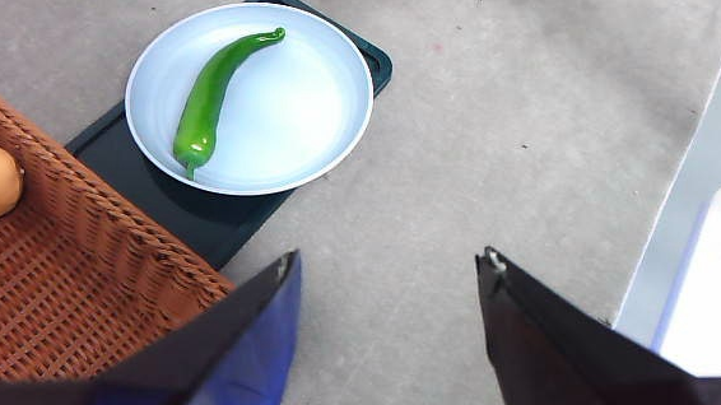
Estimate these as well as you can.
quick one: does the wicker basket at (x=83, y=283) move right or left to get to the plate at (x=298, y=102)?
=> right
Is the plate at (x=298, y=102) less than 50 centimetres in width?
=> yep
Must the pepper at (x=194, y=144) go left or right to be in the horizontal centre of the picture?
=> right
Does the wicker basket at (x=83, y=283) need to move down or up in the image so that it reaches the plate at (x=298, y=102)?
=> up
